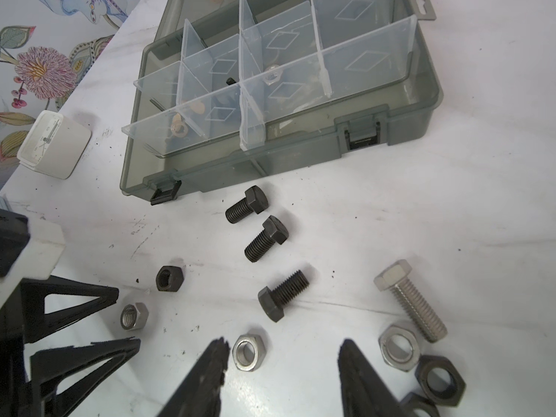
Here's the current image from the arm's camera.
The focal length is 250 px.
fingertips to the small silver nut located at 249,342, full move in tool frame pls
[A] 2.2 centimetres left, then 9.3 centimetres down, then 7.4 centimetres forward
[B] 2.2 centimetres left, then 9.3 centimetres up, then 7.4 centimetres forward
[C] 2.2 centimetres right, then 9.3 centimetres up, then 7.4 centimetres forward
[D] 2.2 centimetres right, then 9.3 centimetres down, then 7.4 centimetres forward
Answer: A
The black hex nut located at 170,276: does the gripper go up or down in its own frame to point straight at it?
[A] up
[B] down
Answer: B
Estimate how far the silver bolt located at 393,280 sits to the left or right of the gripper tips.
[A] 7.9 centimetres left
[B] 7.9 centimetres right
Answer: B
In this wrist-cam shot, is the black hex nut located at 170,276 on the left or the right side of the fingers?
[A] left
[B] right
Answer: A
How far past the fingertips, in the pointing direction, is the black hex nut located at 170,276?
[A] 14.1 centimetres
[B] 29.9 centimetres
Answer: A
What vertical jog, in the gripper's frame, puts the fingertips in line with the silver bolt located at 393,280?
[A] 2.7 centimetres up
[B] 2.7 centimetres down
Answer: B
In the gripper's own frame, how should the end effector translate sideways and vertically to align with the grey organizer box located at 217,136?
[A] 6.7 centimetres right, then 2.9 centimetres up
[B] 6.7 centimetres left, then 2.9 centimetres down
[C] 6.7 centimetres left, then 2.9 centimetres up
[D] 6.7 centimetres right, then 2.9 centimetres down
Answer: C
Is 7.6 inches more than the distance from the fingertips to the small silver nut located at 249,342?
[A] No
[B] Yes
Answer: B
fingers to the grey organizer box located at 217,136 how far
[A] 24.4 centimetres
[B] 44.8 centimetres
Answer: A
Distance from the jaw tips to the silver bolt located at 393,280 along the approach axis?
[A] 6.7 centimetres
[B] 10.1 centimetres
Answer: A
